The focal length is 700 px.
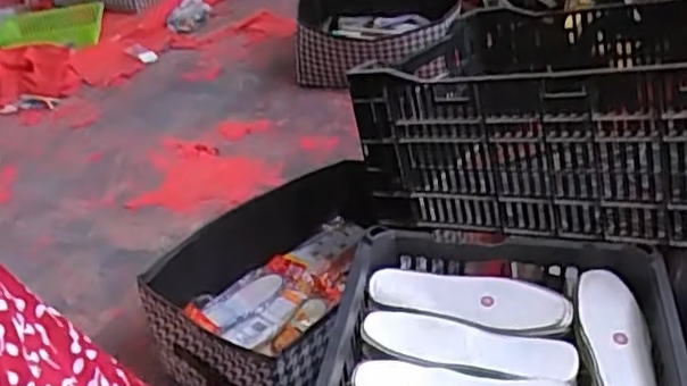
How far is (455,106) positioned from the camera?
0.89 metres

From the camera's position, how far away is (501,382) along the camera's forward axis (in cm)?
74.5

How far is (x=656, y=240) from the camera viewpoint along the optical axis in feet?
2.66

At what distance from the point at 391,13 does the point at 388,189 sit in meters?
1.18

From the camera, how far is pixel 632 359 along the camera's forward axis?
28.94 inches

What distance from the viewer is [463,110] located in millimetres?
878

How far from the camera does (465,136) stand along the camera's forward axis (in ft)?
2.93

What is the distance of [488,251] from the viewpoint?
85.5 centimetres

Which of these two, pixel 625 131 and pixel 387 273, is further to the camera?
pixel 387 273

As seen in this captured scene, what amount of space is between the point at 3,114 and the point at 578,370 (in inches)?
78.91

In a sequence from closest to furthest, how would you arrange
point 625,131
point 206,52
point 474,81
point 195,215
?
point 625,131, point 474,81, point 195,215, point 206,52

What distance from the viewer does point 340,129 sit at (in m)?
1.78

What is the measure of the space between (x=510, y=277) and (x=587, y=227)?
4.57 inches

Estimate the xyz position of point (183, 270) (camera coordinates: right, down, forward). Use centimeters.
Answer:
(-28.4, 13.8, 125.0)

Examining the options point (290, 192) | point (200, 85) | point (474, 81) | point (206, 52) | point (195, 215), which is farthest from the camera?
point (206, 52)

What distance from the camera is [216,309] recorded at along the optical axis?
110.0 cm

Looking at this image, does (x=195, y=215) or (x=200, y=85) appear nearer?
(x=195, y=215)

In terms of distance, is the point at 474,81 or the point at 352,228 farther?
the point at 352,228

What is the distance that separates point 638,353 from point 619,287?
9.1cm

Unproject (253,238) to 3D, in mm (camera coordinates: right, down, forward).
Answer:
(-160, 82, 1248)

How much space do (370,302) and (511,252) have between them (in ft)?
0.60

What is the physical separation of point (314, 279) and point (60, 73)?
4.943 ft

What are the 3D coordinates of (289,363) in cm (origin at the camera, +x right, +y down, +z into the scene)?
(-6.5, 20.5, 84.3)
